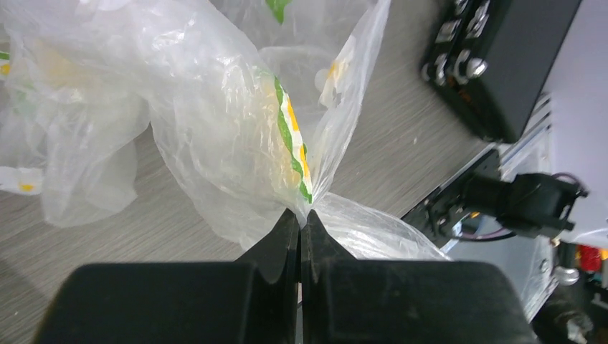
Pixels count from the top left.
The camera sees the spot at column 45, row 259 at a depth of 9.4 inches.
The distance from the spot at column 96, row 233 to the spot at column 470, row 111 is 18.6 inches.
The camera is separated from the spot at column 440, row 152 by 18.8 inches.
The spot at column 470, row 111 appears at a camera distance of 17.4 inches.
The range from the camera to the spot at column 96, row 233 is 10.0 inches.
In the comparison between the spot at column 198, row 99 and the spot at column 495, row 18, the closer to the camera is the spot at column 198, row 99.
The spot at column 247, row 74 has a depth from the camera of 6.3 inches.
